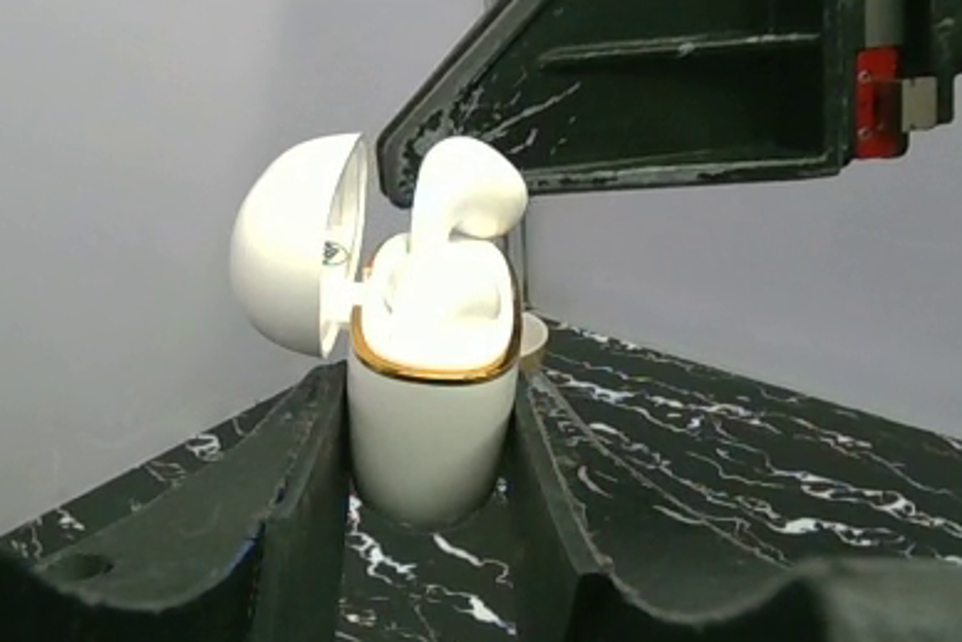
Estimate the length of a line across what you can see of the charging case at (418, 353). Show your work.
Actual size: about 5.2 cm
Edge pixels: (291, 149), (495, 477)
Size in pixels = sqrt((495 - 291)^2 + (477 - 149)^2) = 386 px
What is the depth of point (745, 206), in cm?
90.6
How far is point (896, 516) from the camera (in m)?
0.691
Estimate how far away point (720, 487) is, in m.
0.741
